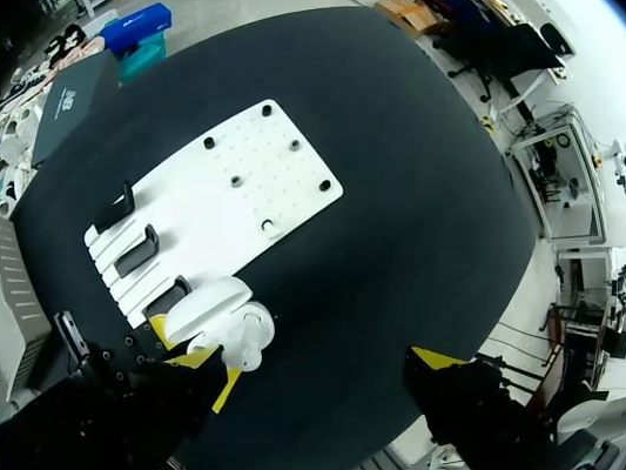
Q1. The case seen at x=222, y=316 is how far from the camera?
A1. 0.110m

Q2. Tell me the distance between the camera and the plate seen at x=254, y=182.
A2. 0.269m

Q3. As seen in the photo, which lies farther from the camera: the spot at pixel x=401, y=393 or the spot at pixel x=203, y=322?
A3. the spot at pixel x=401, y=393

